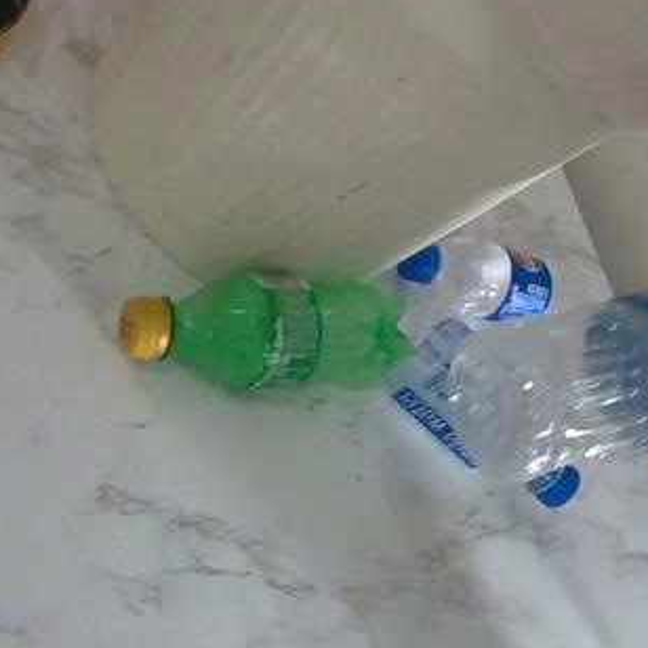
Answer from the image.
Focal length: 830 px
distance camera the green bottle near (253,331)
41.1 cm.
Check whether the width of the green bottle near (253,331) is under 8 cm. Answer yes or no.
Yes.
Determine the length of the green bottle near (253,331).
15.4 cm.
